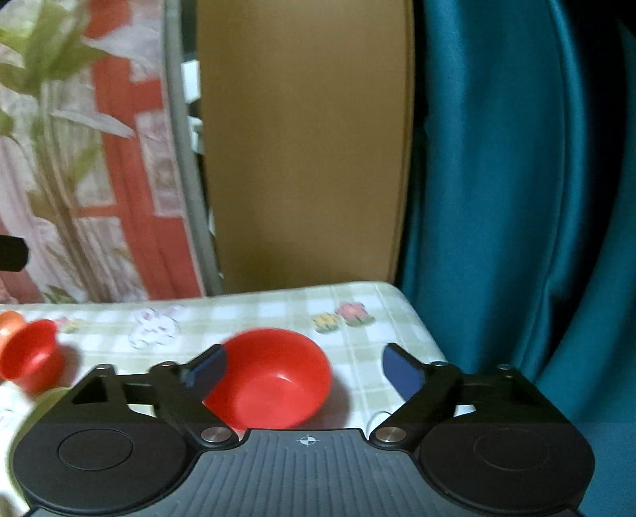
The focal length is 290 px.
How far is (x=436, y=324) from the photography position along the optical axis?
0.394 metres

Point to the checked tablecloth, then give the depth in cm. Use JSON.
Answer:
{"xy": [258, 314], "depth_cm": 39.3}

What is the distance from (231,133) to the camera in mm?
366

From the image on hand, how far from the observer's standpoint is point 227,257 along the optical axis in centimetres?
48.7

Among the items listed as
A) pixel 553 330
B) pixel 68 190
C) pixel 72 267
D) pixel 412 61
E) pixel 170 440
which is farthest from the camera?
pixel 72 267

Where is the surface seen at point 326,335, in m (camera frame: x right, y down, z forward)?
(0.028, 0.067, 0.352)

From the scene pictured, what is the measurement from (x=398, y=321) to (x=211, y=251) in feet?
1.013

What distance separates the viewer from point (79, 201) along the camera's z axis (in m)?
0.351

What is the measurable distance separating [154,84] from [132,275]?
30.0 centimetres

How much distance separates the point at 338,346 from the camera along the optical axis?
33.4 cm

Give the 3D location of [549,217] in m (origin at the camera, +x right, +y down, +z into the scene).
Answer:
(0.270, -0.067, 0.235)

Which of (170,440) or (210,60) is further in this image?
(210,60)

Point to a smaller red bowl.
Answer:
(30, 354)

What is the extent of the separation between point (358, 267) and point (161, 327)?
0.308 metres

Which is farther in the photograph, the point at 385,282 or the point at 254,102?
the point at 385,282

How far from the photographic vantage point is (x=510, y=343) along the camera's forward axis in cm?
29.8

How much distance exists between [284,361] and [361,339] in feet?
0.342

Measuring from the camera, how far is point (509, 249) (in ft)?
0.916

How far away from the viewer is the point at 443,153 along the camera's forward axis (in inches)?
12.39
